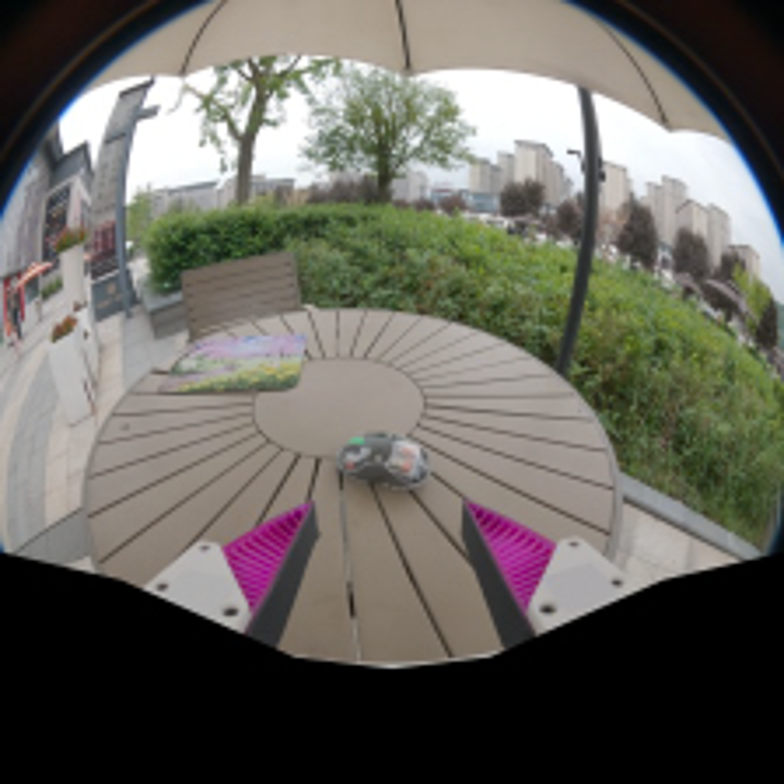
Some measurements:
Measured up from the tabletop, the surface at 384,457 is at 3.0 centimetres.
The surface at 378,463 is 2.7 centimetres above the tabletop.
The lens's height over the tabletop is 25.3 centimetres.
